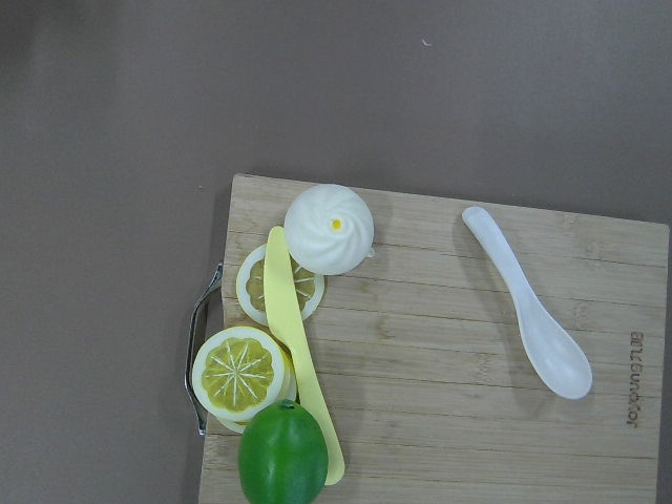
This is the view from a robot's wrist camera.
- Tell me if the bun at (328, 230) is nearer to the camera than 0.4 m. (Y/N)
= Y
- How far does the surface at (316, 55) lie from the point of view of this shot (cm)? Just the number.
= 36.3
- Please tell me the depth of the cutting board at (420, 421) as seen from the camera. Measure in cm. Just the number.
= 34.2
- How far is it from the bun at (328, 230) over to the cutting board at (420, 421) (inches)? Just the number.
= 6.0
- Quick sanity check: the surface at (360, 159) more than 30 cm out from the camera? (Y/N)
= Y
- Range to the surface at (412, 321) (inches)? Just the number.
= 13.6
